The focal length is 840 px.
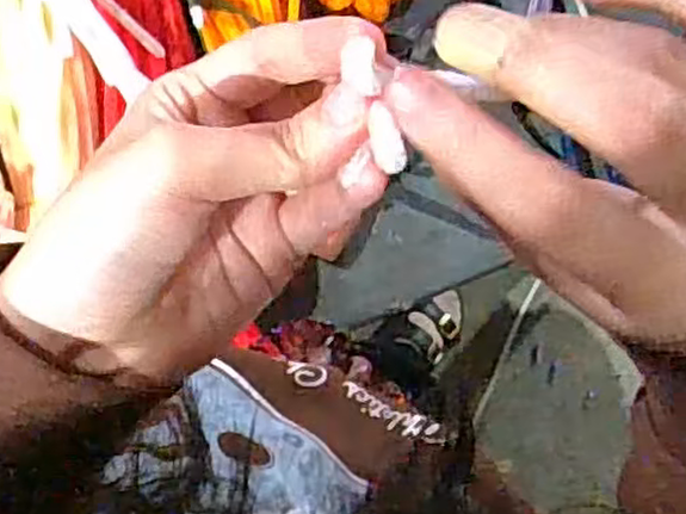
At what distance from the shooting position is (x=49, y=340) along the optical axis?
209 mm

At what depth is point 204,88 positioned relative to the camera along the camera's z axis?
23.2 centimetres

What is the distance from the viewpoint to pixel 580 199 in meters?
0.180

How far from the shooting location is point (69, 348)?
21.1 cm

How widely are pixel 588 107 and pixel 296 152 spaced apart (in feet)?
0.226

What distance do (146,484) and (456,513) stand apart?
129 mm

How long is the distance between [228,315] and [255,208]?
32 millimetres

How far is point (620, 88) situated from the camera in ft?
0.552

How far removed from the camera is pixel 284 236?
24.1cm

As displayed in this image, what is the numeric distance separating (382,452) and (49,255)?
20.6 centimetres

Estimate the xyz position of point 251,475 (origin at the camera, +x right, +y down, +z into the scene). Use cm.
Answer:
(-3.6, 8.3, 32.2)

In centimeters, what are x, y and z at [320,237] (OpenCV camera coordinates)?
(-0.7, -0.5, 23.4)

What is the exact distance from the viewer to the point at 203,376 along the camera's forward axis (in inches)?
13.96

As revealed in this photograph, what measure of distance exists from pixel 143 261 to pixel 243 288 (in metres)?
0.040

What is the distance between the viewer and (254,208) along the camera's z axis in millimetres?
242

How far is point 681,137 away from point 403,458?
0.231 metres

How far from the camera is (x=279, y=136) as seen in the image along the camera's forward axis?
0.206 m

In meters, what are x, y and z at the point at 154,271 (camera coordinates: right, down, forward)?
(-0.048, 0.004, 0.209)
